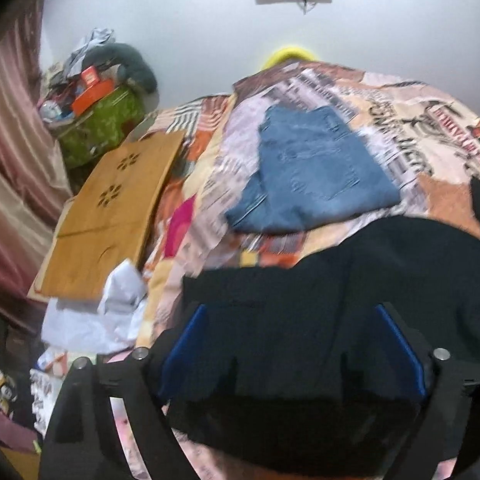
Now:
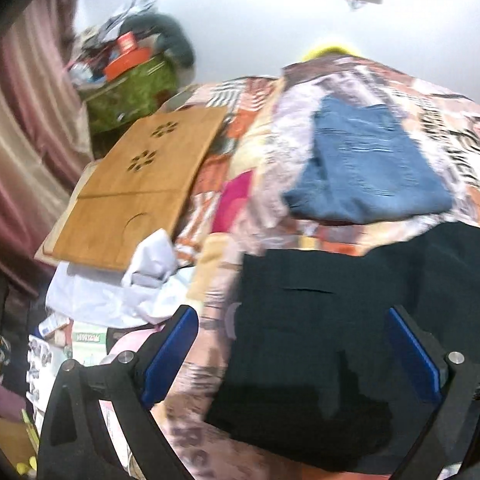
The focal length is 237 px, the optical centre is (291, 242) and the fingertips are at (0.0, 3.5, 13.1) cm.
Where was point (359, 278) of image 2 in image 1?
[292, 288]
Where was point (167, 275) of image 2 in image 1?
[137, 300]
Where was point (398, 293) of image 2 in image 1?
[333, 297]
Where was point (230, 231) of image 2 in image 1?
[176, 256]
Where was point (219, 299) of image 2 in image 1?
[166, 319]
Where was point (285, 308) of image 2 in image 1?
[219, 323]
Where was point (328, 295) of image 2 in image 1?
[259, 309]
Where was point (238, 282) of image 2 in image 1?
[180, 303]
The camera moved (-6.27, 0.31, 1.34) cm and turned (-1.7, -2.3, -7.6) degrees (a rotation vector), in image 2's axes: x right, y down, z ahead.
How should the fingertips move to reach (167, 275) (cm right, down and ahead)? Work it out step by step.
In image 1: (137, 300)
Lens distortion: too large to triangulate
Depth by eye ~ 32.0 cm
Right of the camera ~ -18.7 cm
Down from the camera ~ 5.0 cm
From the fingertips = (right, down, depth) - fingertips = (-18.7, 5.0, 32.0) - (0.0, 3.5, 13.1) = (-18.7, 1.5, 18.9) cm
Between the fingers? no
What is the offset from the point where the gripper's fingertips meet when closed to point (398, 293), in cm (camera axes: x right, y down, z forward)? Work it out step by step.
In image 1: (333, 297)
Lens distortion: too large to triangulate
Depth by eye ~ 20.4 cm
Right of the camera ~ 10.2 cm
Down from the camera ~ 4.9 cm
From the fingertips = (right, down, depth) - fingertips = (10.2, 4.9, 20.4) - (0.0, 3.5, 13.1) = (10.2, 1.4, 7.3) cm
Between the fingers? no
